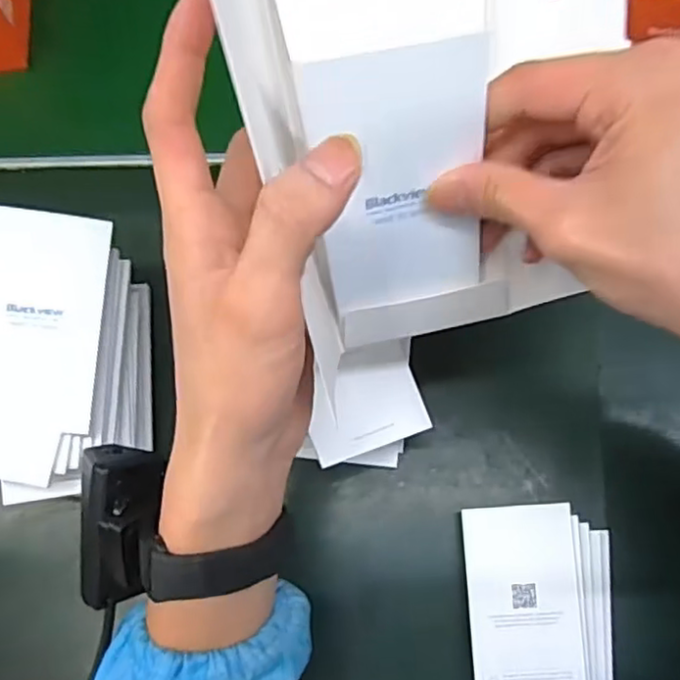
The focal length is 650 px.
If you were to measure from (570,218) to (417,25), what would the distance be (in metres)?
0.094

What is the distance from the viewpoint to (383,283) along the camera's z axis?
0.302 m

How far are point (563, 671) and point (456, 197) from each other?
280 millimetres

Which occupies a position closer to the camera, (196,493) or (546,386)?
(196,493)

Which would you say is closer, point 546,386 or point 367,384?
point 367,384

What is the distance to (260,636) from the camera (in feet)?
0.909

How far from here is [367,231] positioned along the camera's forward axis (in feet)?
0.924

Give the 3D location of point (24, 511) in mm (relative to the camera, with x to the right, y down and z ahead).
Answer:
(-209, 118, 432)

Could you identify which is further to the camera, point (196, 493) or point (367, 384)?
point (367, 384)

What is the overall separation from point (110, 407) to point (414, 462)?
186 mm

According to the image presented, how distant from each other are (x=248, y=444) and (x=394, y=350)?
0.149m

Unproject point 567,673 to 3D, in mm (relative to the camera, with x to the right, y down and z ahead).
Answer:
(137, 199, 352)

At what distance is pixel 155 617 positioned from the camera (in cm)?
27.0

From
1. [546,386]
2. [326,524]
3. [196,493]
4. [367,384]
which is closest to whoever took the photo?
[196,493]

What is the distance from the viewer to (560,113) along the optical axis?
0.760 feet

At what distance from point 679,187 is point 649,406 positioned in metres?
0.236

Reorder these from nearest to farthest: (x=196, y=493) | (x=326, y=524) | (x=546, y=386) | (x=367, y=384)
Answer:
(x=196, y=493) → (x=367, y=384) → (x=326, y=524) → (x=546, y=386)

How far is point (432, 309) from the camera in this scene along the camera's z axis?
0.320 metres

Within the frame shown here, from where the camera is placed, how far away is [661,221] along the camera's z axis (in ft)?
0.702

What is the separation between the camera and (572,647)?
35.6cm

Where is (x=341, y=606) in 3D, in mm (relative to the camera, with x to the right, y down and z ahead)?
(2, 172, 394)

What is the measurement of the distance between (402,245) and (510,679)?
260 millimetres

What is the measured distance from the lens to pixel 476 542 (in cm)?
38.1
